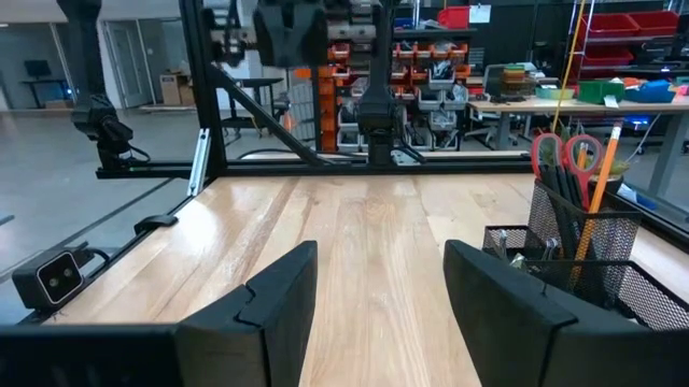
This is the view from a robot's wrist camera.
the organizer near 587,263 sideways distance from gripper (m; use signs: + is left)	-0.216
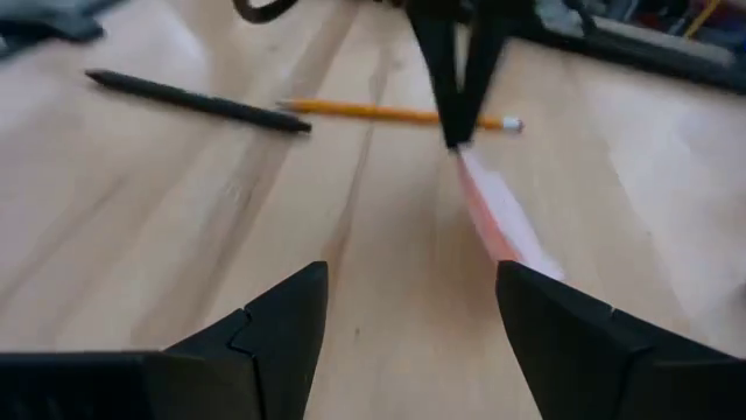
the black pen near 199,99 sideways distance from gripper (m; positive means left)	0.121
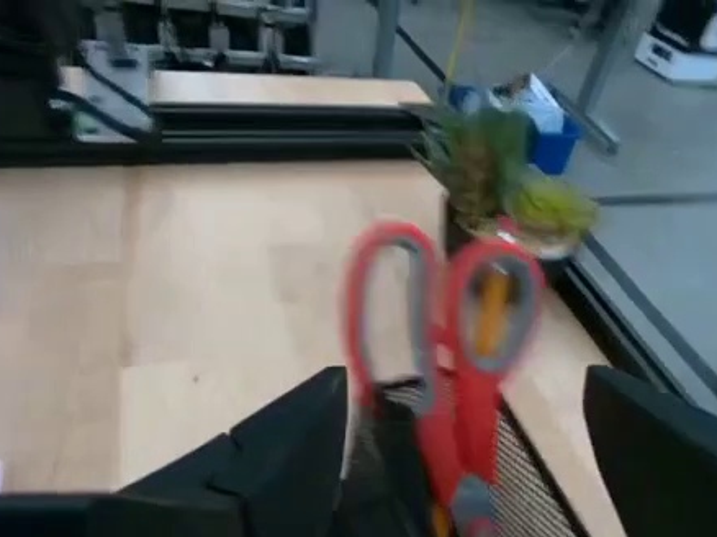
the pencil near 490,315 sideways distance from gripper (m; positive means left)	-0.016
